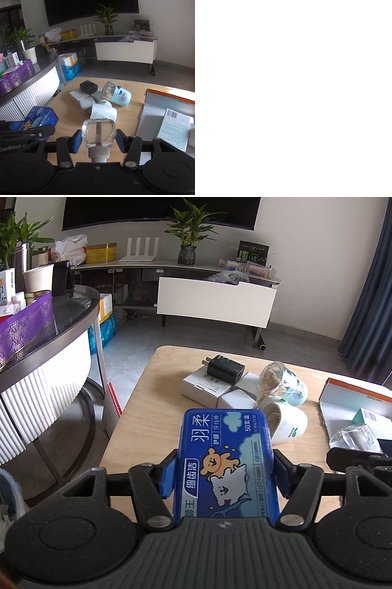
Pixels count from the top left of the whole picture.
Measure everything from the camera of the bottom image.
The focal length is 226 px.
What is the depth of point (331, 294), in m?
1.395
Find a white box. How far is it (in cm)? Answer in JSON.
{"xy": [202, 385], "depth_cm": 30.2}
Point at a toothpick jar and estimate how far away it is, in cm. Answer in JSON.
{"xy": [284, 384], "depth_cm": 29.4}
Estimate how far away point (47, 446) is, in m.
0.563
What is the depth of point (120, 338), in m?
1.194
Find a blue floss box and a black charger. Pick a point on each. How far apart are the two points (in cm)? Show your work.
Blue floss box: pixel (226, 462), depth ≈ 12.7 cm
Black charger: pixel (226, 369), depth ≈ 31.1 cm
Gap in the image plane ≈ 8.0 cm
Depth gap = 31.1 - 12.7 = 18.4 cm
Straight-line distance = √(gap in the image plane² + depth gap²) = √(8.0² + 18.4²) = 20.1 cm
